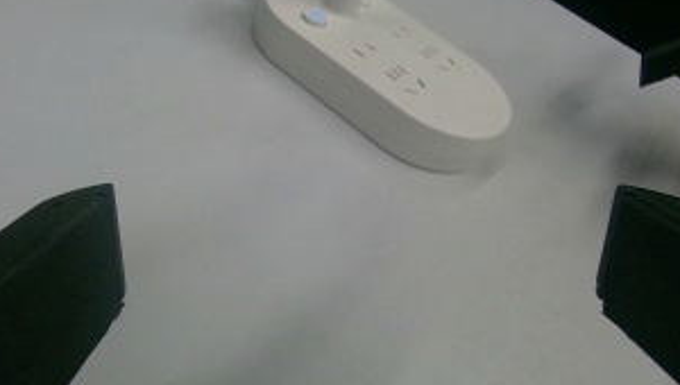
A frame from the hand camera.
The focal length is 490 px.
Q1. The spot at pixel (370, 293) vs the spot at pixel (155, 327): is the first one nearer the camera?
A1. no

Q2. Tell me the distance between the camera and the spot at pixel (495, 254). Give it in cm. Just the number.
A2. 26.5

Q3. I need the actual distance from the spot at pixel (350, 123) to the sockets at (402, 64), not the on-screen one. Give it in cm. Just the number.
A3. 4.9

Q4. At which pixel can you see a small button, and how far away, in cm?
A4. (316, 16), 29.4 cm

